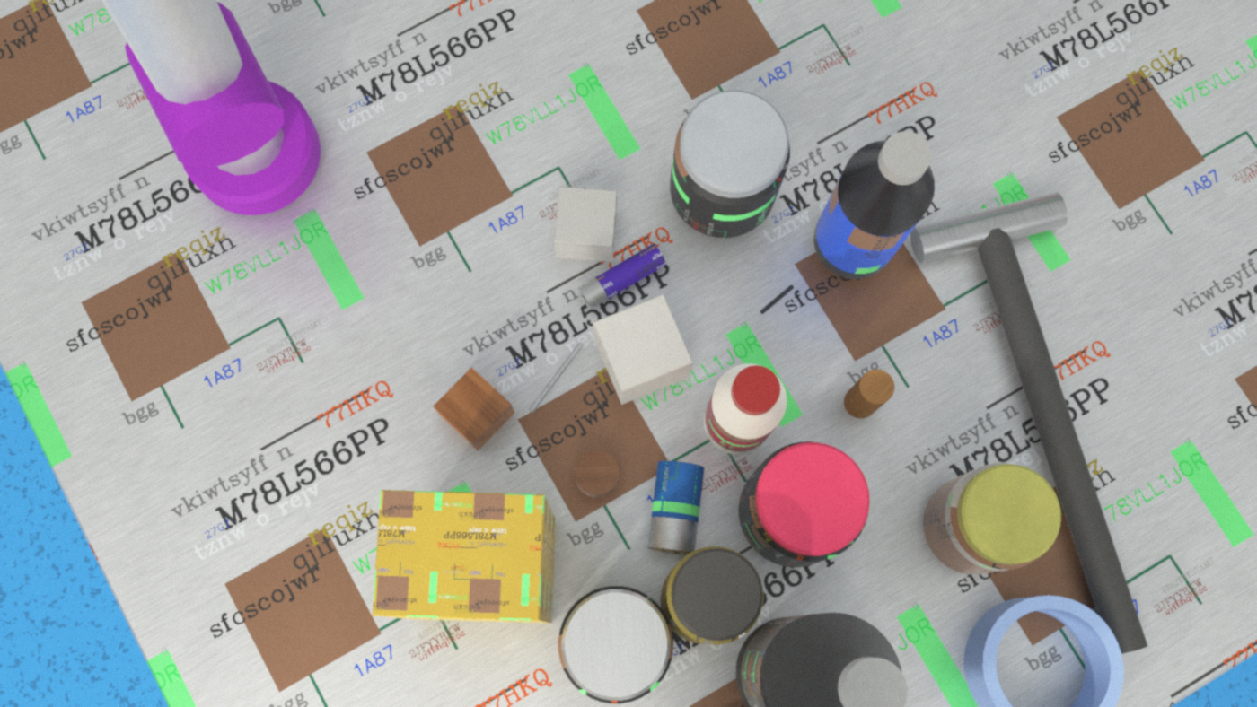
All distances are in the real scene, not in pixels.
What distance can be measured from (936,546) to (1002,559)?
0.082 metres

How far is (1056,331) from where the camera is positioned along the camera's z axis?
972 mm

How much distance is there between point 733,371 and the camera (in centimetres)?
86.1

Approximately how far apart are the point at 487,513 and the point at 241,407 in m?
0.274

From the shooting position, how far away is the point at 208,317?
96.5 cm

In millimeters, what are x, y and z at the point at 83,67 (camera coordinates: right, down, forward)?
(-414, -217, 1004)

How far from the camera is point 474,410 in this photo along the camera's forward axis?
3.000 ft

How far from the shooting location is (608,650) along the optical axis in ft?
2.649

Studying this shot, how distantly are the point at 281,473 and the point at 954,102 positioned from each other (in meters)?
0.571

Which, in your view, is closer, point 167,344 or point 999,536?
point 999,536

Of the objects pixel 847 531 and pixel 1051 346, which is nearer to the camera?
pixel 847 531

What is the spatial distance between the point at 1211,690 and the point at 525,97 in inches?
54.34

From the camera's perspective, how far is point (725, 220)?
0.935 m

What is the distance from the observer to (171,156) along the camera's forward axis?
38.98 inches

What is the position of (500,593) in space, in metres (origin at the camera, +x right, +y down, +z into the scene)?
(-0.073, 0.137, 0.758)

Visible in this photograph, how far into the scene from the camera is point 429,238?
980 millimetres

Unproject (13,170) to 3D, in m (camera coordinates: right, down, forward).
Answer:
(-0.458, -0.136, 0.986)

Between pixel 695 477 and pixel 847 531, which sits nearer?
pixel 847 531

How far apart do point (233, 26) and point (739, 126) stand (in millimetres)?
338

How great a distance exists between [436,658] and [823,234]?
40.3 centimetres

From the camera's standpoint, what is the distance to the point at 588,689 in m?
0.803
